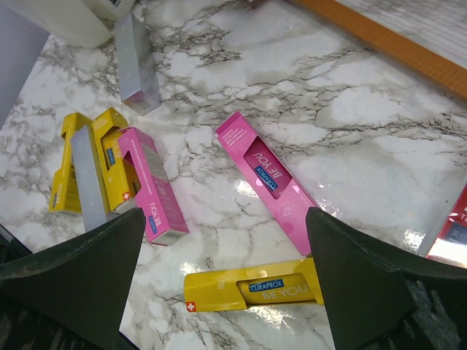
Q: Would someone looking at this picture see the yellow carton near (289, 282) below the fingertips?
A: yes
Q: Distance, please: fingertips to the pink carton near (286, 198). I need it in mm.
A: ~127 mm
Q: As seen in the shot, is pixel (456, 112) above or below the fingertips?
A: above
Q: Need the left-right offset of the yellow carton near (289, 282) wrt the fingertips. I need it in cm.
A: 5.2 cm right
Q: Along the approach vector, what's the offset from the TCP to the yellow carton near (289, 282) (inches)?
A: ~0.3 in
